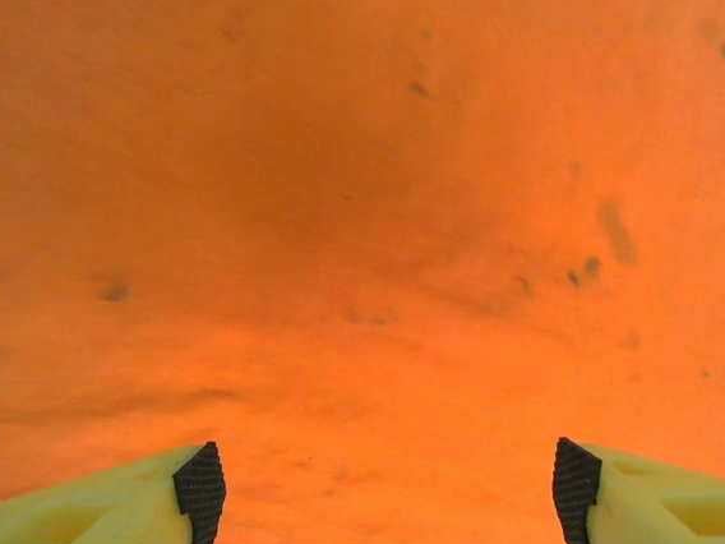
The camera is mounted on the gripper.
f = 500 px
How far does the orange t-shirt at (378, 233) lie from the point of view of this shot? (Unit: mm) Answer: ~176 millimetres
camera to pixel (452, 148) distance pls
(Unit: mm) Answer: ~181 millimetres
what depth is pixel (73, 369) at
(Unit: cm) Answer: ~15.7 centimetres
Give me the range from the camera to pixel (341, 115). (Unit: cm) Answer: ~17.3 centimetres
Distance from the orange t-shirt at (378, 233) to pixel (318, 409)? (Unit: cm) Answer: ~6.4 centimetres
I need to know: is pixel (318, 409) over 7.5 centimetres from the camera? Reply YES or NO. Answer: YES
